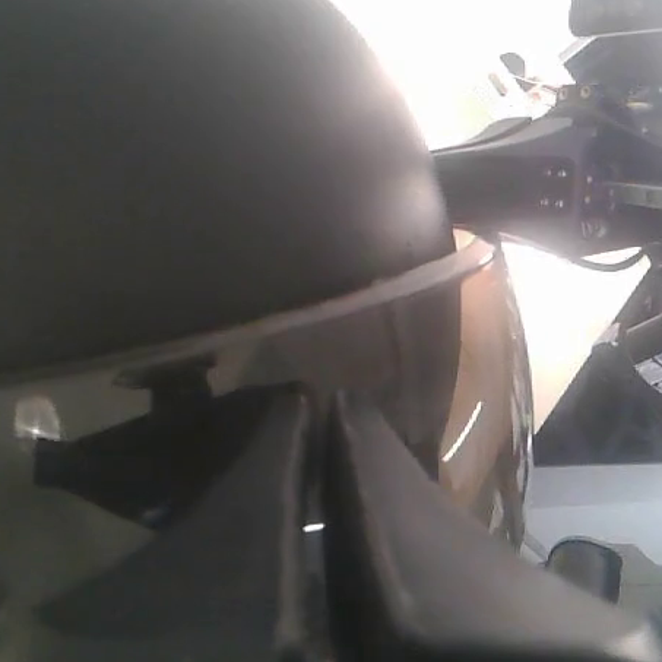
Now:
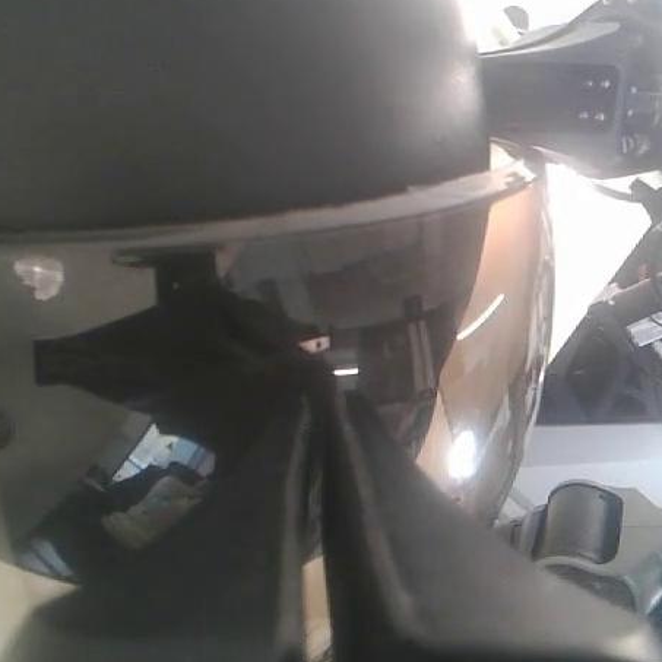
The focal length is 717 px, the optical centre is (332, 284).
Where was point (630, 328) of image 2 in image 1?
[636, 367]
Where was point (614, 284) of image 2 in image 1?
[617, 324]
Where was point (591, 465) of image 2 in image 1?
[599, 507]
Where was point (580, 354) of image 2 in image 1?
[586, 394]
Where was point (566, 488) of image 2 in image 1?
[566, 545]
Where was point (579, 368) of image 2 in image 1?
[585, 409]
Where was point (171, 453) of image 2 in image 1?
hidden
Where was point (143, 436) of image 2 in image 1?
hidden
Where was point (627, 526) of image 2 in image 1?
[626, 584]
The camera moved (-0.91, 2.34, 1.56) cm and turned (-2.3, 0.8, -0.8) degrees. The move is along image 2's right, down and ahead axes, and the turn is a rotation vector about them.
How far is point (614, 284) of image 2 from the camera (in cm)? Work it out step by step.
Same point in image 1: (617, 324)
Lens distortion: small
Corrected for the turn = (617, 324) rotated by (2.3, -0.8, 0.8) degrees = (605, 299)
Disparity in y = 299 − 284 = 15 px
Pixels from centre = 299 − 284 = 15 px
Depth = (focal length × move down − pixels from centre × move ahead) / disparity = (717 × 2.34 − 15 × 1.56) / 15 = (1677.78 − 23.4) / 15 = 1654.38 / 15 = 110.3 cm
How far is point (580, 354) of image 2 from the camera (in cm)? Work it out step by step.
Same point in image 1: (586, 394)
Lens distortion: small
Corrected for the turn = (586, 394) rotated by (2.3, -0.8, 0.8) degrees = (572, 368)
Disparity in y = 368 − 354 = 14 px
Pixels from centre = 368 − 284 = 84 px
Depth = (focal length × move down − pixels from centre × move ahead) / disparity = (717 × 2.34 − 84 × 1.56) / 14 = (1677.78 − 131.04) / 14 = 1546.74 / 14 = 110.5 cm
